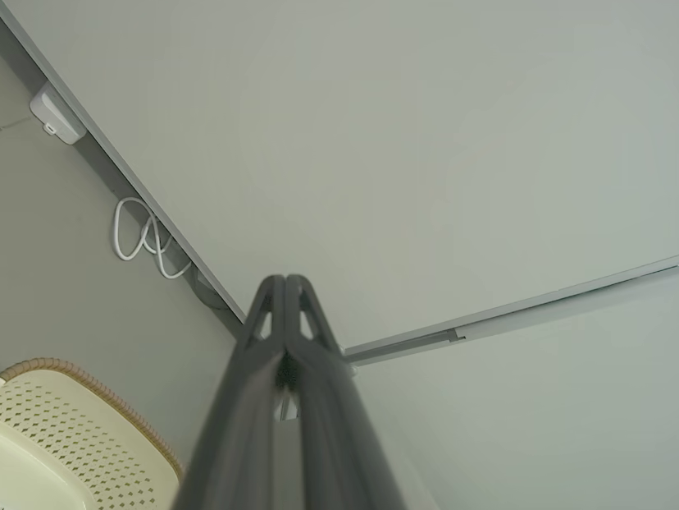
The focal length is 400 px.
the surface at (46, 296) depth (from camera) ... 21.4 in
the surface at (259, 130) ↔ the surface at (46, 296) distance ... 16.4 in
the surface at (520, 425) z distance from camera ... 42.4 in
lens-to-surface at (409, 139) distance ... 26.4 in
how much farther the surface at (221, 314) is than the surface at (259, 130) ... 11.7 in
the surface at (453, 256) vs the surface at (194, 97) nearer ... the surface at (194, 97)
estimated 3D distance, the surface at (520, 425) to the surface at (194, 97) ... 42.8 in
